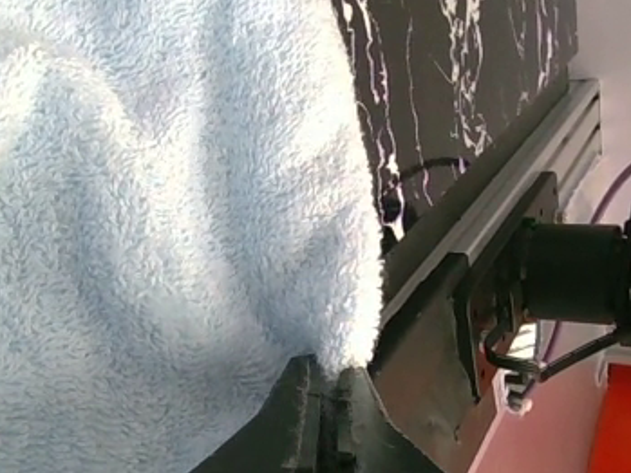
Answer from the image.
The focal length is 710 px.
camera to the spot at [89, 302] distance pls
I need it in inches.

5.4 inches

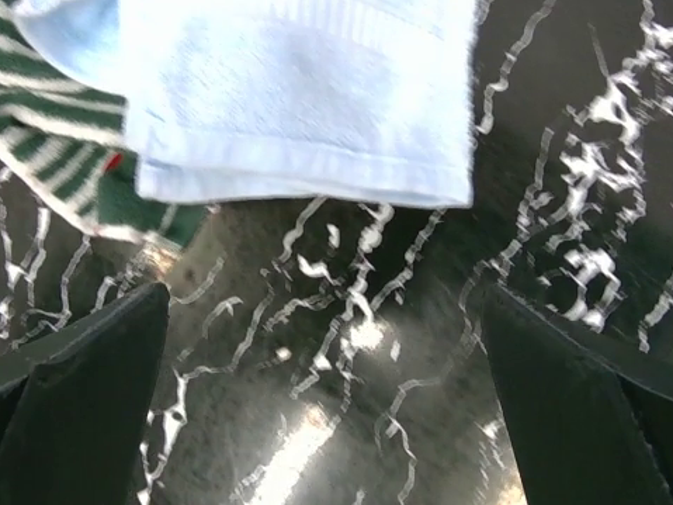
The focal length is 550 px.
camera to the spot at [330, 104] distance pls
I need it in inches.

9.1 inches

